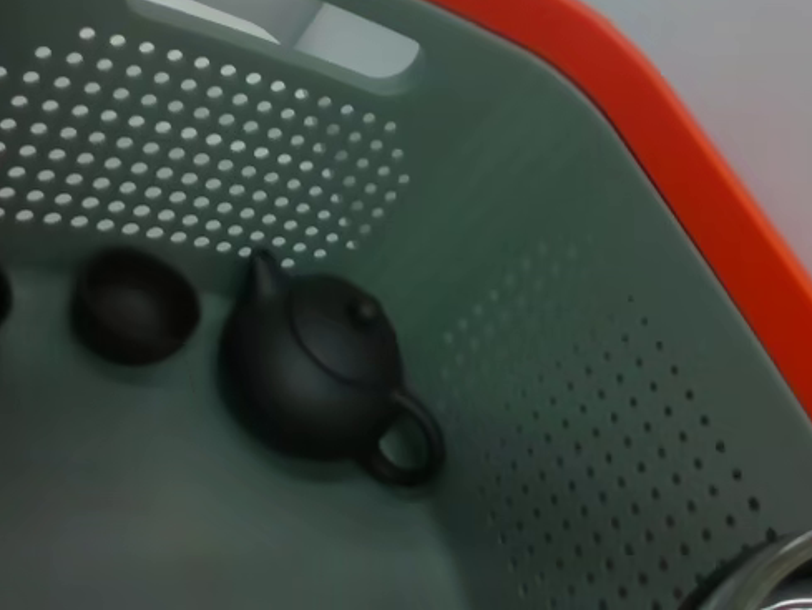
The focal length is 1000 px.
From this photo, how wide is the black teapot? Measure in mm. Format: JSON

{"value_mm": 86}

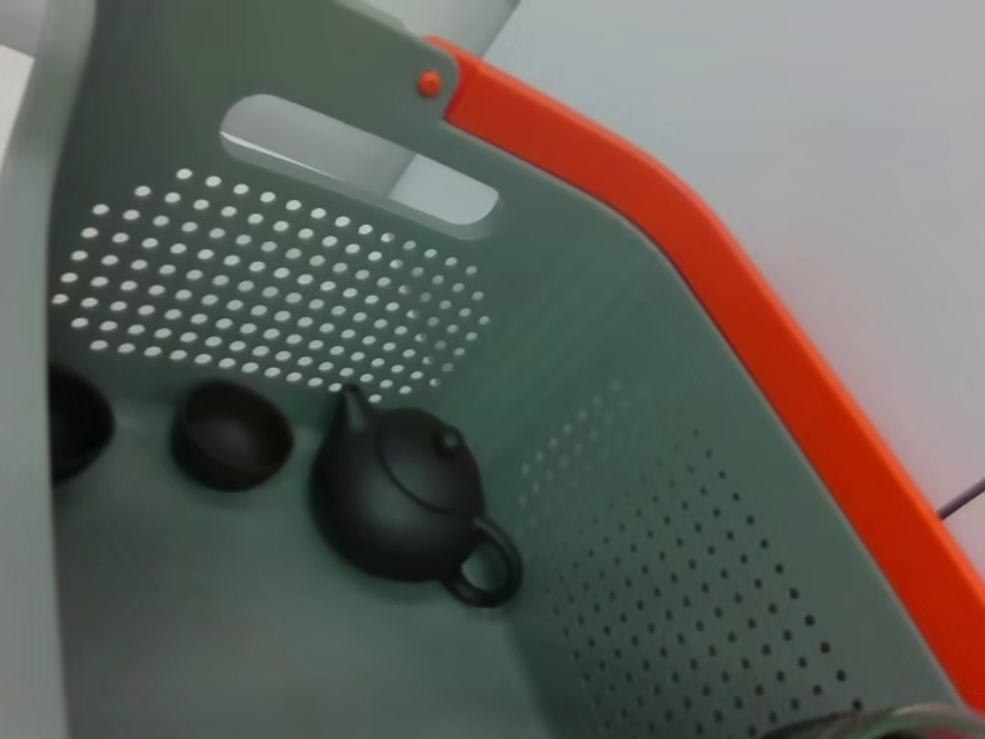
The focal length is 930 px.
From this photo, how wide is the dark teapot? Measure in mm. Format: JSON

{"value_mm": 85}

